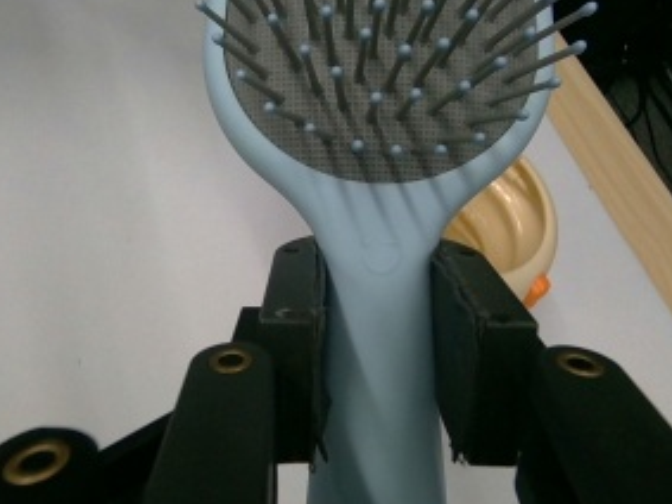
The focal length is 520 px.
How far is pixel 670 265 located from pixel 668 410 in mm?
128

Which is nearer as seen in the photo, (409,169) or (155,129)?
(409,169)

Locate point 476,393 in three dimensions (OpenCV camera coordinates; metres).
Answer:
(0.020, 0.020, 0.074)

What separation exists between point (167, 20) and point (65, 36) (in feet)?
0.23

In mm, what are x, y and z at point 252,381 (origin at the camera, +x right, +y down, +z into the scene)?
(-10, 16, 65)

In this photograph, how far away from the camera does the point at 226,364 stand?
71 millimetres

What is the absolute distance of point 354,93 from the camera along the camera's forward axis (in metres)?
0.10

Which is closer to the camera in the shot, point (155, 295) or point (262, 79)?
point (262, 79)

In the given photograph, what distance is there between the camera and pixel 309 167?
9.8 cm

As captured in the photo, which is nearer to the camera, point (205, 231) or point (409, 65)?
point (409, 65)

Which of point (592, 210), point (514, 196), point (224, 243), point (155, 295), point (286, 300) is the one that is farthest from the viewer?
point (592, 210)

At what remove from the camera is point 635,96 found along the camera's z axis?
151.9 cm

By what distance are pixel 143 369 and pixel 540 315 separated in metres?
0.25

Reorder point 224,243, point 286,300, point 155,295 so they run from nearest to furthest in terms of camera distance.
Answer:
1. point 286,300
2. point 155,295
3. point 224,243

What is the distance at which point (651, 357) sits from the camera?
0.35 meters

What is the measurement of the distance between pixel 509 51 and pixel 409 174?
0.03 meters

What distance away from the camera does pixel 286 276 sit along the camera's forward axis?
0.289 ft

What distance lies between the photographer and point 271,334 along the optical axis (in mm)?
74

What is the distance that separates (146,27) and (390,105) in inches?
13.02

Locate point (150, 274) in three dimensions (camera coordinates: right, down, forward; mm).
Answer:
(-106, 13, 293)

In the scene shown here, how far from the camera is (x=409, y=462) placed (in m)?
0.09

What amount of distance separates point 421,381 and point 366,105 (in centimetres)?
5.1

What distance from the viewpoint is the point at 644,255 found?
0.41 m
